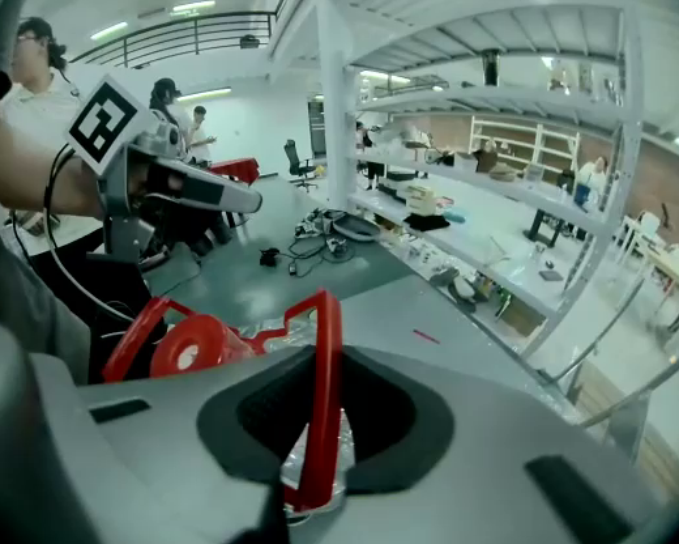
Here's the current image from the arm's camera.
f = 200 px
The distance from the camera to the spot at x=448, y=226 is 128.2 centimetres.
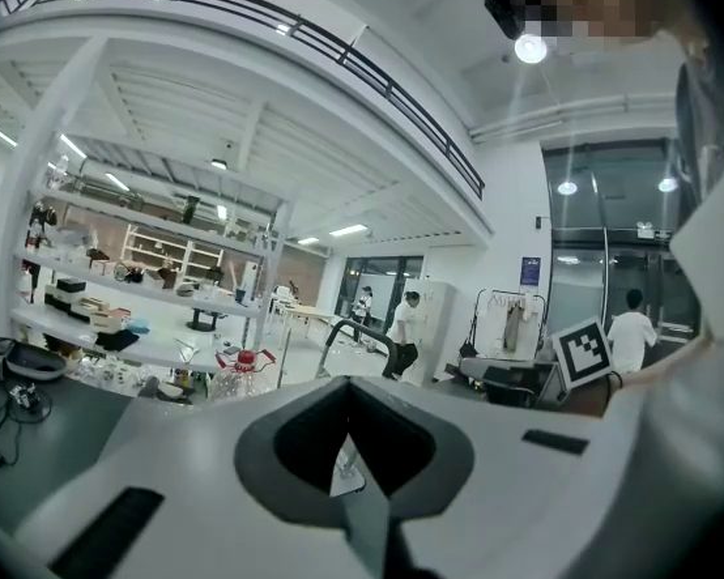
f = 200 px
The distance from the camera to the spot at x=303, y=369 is 287.0 centimetres.
